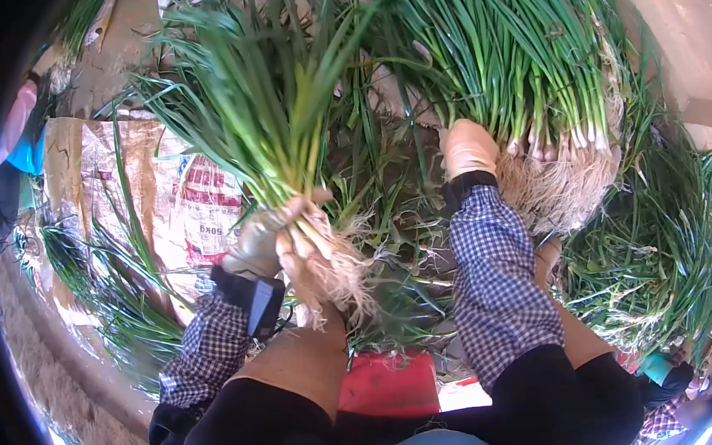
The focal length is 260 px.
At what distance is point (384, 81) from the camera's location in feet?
1.346

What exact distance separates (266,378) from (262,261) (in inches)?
4.91

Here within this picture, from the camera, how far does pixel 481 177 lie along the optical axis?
300 millimetres

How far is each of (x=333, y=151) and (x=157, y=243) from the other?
418 mm

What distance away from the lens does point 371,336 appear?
466mm

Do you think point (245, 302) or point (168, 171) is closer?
point (245, 302)

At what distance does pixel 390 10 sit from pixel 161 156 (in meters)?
0.507

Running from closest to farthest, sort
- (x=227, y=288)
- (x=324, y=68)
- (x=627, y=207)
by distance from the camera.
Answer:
1. (x=227, y=288)
2. (x=324, y=68)
3. (x=627, y=207)

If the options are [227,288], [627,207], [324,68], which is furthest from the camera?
[627,207]

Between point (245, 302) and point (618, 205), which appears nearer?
point (245, 302)

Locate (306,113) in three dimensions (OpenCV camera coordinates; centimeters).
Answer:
(-6.7, -14.0, 31.7)

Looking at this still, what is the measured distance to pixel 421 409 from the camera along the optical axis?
0.367m

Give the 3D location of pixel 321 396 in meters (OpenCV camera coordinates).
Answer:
(-0.038, 0.161, 0.206)

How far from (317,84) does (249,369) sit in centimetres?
34.8

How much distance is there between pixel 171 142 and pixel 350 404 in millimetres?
604

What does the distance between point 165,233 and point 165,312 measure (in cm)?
21.9

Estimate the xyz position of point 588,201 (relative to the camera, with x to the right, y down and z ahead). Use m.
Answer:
(0.370, -0.038, 0.301)

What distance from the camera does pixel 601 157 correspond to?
23.9cm

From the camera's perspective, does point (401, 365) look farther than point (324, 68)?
Yes

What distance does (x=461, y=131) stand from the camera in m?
0.331

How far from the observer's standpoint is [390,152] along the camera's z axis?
1.405ft

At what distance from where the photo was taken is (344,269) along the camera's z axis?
259 mm

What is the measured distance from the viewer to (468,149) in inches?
12.50
